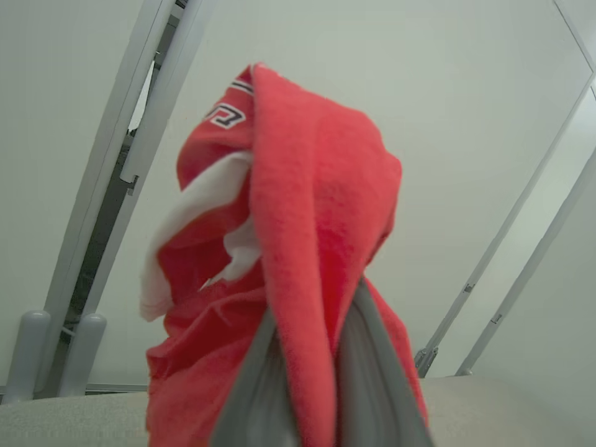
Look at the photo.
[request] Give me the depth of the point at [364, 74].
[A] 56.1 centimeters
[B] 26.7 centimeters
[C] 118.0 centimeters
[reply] A
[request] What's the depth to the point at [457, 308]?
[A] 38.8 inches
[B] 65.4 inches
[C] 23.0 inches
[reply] A
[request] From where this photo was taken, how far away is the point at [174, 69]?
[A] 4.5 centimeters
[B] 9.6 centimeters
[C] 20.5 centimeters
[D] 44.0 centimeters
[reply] D
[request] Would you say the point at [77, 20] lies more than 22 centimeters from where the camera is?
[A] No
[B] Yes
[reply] B
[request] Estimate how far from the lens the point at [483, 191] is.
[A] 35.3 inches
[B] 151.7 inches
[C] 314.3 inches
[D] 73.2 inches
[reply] A
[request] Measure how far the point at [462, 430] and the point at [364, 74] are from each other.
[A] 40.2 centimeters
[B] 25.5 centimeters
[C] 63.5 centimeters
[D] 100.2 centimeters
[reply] C
